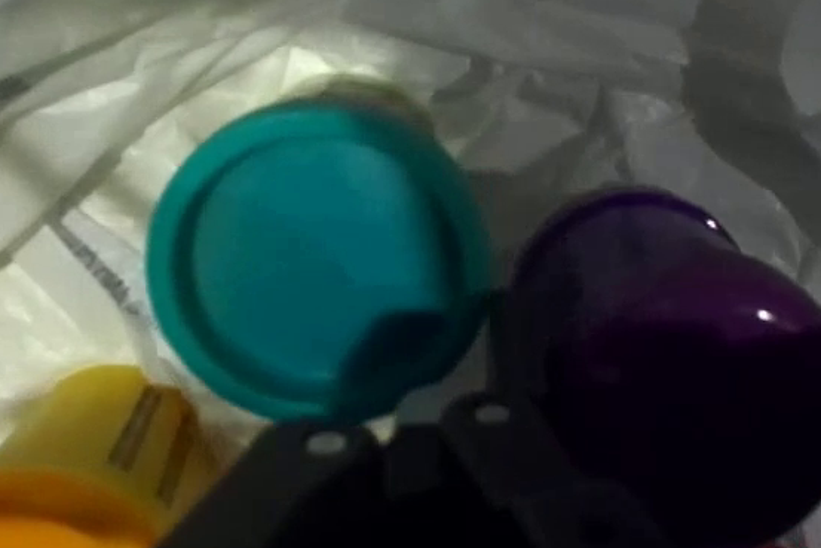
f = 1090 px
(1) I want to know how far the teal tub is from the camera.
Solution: ~160 mm
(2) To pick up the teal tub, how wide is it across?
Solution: ~50 mm
